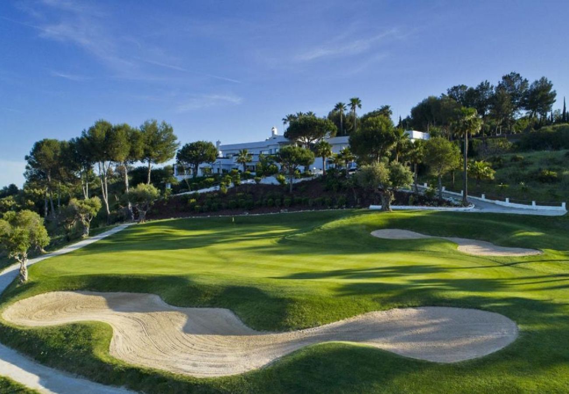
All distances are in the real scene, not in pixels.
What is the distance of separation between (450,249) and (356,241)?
7.26m

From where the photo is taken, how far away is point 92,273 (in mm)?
22484

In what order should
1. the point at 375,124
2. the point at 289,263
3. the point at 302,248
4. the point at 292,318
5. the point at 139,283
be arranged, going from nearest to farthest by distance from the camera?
the point at 292,318
the point at 139,283
the point at 289,263
the point at 302,248
the point at 375,124

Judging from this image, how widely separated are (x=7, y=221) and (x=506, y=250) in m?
45.9

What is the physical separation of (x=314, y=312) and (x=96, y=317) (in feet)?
32.1

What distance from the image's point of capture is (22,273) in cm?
2361

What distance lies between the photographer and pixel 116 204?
70.9m

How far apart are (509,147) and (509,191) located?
892 inches

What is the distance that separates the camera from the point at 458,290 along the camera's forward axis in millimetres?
15836

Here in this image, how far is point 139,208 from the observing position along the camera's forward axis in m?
56.6

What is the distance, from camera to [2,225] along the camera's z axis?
1373 inches

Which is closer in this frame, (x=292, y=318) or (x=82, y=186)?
(x=292, y=318)

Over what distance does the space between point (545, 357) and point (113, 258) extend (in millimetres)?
26865

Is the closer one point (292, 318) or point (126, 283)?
point (292, 318)

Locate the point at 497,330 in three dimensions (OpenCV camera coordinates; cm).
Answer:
(662, 415, 1169)

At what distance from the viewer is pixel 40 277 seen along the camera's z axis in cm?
2362

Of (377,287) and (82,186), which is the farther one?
(82,186)

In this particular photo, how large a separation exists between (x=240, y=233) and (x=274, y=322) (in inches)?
995

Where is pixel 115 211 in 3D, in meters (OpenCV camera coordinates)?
(-28.37, 2.47, 63.31)

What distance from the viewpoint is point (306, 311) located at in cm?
1398

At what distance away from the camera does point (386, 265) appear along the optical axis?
22.3m

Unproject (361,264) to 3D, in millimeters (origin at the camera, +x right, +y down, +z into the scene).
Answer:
(4708, 4117, 23078)

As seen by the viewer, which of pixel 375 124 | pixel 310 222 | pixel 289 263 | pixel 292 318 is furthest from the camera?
pixel 375 124
